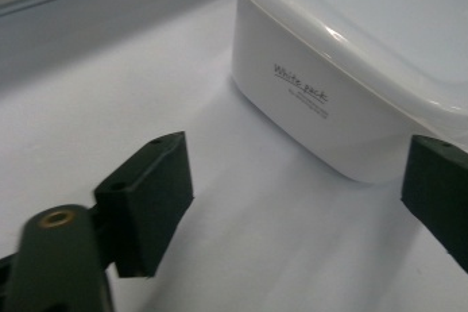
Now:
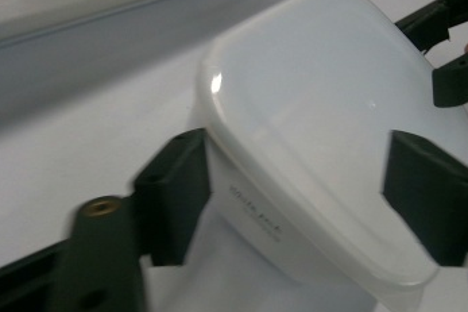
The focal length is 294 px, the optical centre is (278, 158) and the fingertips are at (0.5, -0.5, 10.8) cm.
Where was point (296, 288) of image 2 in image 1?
[357, 191]
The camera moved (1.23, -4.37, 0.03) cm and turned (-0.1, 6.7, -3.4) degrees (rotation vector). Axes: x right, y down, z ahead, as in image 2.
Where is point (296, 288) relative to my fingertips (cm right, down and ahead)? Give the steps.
In image 1: (357, 191)
Lens distortion: small
Without the rotation = (357, 191) rotated by (0.1, -6.7, 3.4) degrees = (319, 193)
Disparity in y = 193 − 288 = -95 px
Pixels from centre = 193 − 158 = 35 px
Depth = (focal length × move down − pixels from centre × move ahead) ÷ disparity = (294 × (-4.37) − 35 × 0.03) ÷ (-95) = (-1284.78 − 1.05) ÷ (-95) = -1285.83 ÷ (-95) = 13.5 cm
Right of the camera = (x − centre x) × depth ÷ focal length = (296 − 278) × 13.5 ÷ 294 = 0.8 cm
Down from the camera = (y − centre y) × depth ÷ focal length = (288 − 158) × 13.5 ÷ 294 = 6.0 cm
From the fingertips = (right, down, depth) − fingertips = (0.8, 6.0, 13.5) − (0.5, -0.5, 10.8) = (0.3, 6.5, 2.7) cm
If I closed now, would that point be between the fingertips? no
